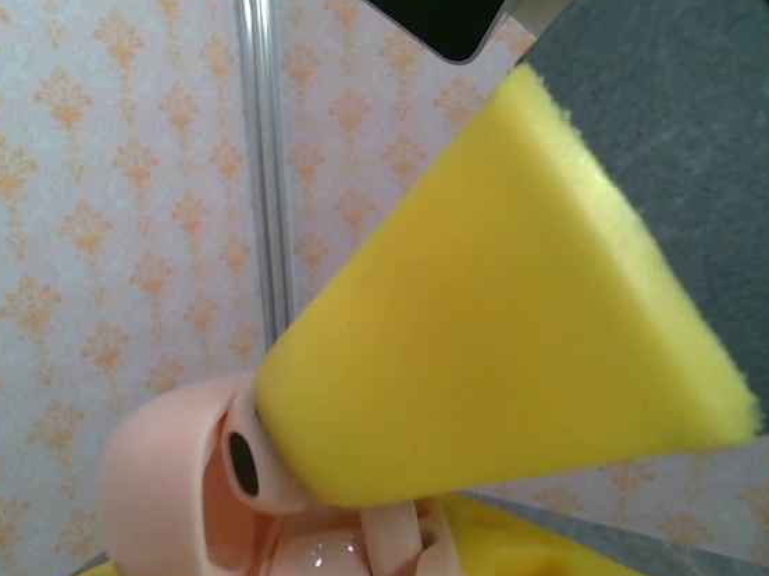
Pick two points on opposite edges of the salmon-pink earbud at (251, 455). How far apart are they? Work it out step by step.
Real span ≈ 1.3 cm
Edges: (229, 410), (280, 512)
Span in the image = sqrt((280 - 229)^2 + (512 - 410)^2) = 114 px
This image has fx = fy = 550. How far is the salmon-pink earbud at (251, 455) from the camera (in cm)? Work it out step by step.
Distance = focal length * real span / span in the image = 550 * 1.3 / 114 = 6.3 cm
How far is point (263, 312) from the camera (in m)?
0.806
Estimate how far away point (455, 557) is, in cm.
6.5
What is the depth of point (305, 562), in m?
0.063
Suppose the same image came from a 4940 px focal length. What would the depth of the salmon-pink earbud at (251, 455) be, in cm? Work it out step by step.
Distance = focal length * real span / span in the image = 4940 * 1.3 / 114 = 56.3 cm
